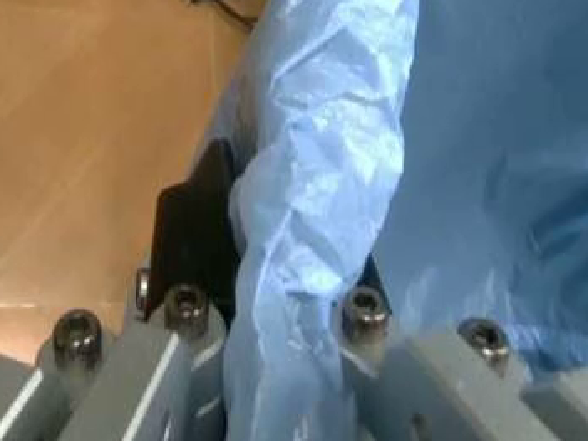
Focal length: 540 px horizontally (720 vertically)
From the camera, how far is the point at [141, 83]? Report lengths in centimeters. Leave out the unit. 92.6
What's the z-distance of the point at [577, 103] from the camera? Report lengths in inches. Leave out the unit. 8.0
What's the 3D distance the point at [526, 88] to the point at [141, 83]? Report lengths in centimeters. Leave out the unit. 81.3
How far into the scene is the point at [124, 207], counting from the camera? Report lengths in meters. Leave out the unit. 0.861
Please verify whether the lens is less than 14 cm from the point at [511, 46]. no
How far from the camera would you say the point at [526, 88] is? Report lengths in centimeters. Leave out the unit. 20.7
